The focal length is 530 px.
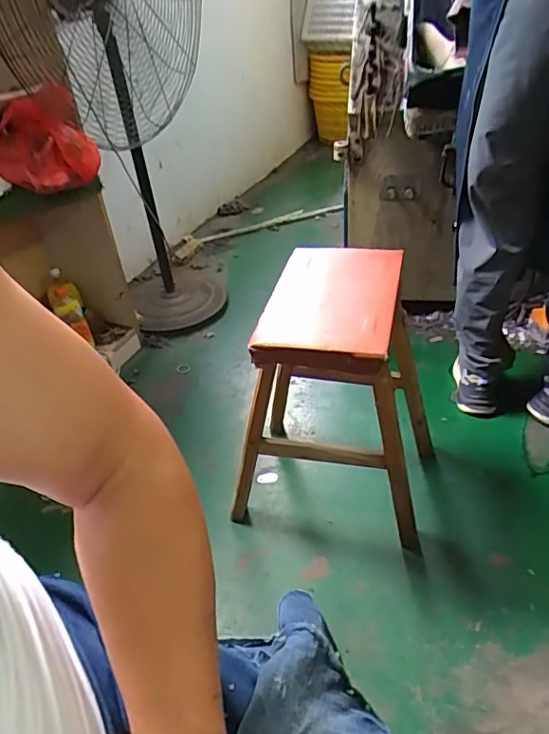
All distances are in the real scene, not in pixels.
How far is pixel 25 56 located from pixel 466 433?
139.7cm

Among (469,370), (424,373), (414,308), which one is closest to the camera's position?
(469,370)

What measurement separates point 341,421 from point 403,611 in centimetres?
59.7

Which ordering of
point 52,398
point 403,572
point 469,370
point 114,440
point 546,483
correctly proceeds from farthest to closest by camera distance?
point 469,370 → point 546,483 → point 403,572 → point 114,440 → point 52,398

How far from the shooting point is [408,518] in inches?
41.10

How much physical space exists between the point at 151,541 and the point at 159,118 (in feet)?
5.480

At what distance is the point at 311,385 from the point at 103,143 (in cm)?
93.4

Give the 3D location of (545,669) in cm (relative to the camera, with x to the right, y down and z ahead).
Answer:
(46.5, 51.9, 89.1)

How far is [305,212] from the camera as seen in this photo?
277.1cm

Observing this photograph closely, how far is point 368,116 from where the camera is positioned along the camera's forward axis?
148.8 centimetres

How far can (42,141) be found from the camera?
129.5 centimetres

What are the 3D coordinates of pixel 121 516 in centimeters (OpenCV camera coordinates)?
(-9.4, 9.2, 31.8)

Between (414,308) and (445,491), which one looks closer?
(445,491)

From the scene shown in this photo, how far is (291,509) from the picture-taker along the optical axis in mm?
1207

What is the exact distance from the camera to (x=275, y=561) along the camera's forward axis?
110.3 cm

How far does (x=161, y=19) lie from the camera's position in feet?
5.391

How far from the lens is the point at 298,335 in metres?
0.894

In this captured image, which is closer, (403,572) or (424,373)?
(403,572)

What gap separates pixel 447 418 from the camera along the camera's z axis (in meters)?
1.407

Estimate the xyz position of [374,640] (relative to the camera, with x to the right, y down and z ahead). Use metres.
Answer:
(0.182, 0.500, 0.945)

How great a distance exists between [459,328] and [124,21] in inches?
47.17

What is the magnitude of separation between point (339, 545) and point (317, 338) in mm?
496

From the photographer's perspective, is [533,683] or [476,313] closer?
[533,683]
